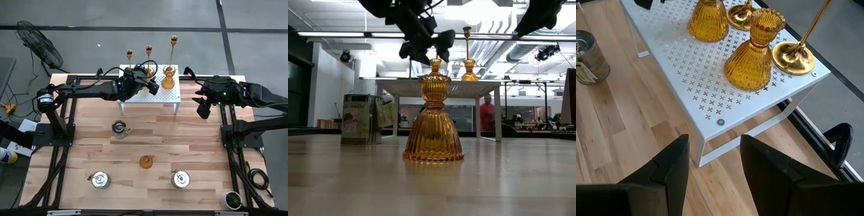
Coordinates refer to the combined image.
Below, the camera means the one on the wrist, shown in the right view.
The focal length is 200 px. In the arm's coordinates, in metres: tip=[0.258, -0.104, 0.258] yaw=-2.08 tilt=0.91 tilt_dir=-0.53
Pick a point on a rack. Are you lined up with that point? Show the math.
Rack: pixel (702, 78)
Going straight down, the gripper lands at: (702, 201)
Error right in the image ≈ -0.005 m
Error up in the image ≈ 0.142 m
Image right, in the arm's axes = (cos(yaw), sin(yaw)) = (cos(-2.08), sin(-2.08)) = (-0.487, -0.873)
Image up, in the arm's axes = (-sin(yaw), cos(yaw)) = (0.873, -0.487)
Move = error right × image right + error up × image up = -0.005 × (-0.487, -0.873) + 0.142 × (0.873, -0.487) = (0.126, -0.065) m
Target = tip + move = (0.258, -0.104) + (0.126, -0.065) = (0.384, -0.169) m
Length of the move = √(0.126² + (-0.065)²) = 0.142 m
Lined up (within 0.02 m)? 0.142 ≥ 0.02, so no
